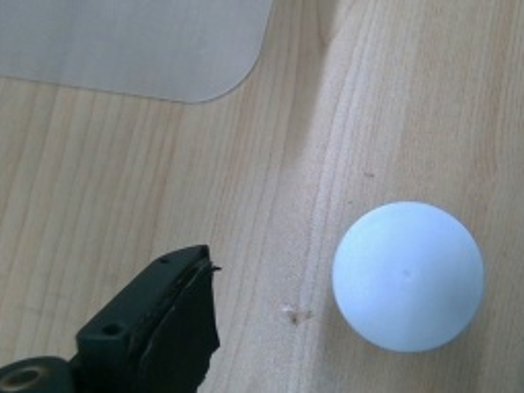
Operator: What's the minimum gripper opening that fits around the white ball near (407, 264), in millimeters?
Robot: Best guess: 41mm.
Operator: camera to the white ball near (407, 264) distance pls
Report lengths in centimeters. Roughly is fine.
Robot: 12cm.
